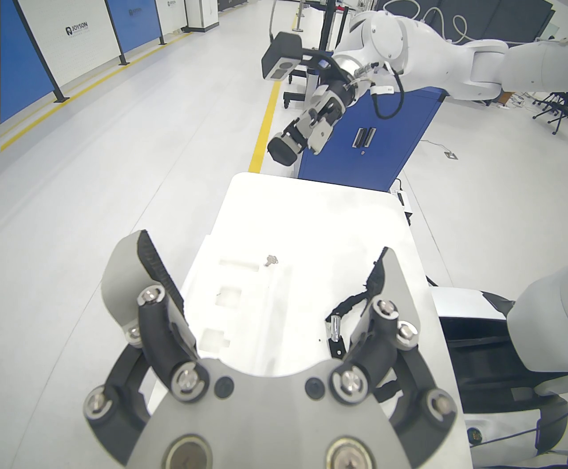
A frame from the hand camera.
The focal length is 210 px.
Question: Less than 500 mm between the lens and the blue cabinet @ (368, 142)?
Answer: no

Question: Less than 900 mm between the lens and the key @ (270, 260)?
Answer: yes

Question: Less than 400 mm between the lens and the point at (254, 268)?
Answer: no

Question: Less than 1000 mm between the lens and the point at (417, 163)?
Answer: no

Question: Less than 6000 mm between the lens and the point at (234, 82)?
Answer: yes

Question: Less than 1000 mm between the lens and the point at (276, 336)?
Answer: yes

